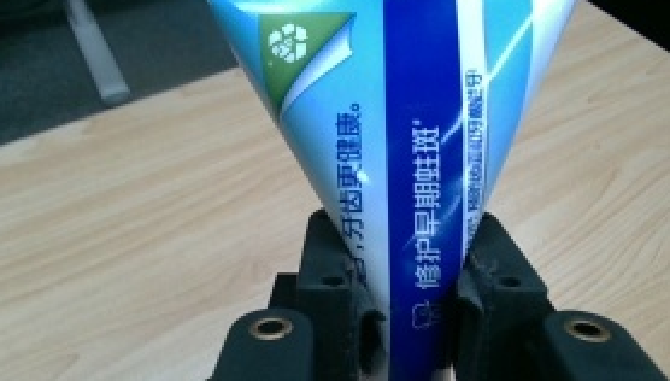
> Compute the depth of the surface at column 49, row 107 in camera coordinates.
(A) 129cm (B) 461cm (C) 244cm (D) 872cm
(A) 129cm
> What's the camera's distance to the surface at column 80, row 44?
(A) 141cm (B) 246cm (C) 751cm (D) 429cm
(A) 141cm
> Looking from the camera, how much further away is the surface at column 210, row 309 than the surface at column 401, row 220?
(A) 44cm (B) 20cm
(B) 20cm
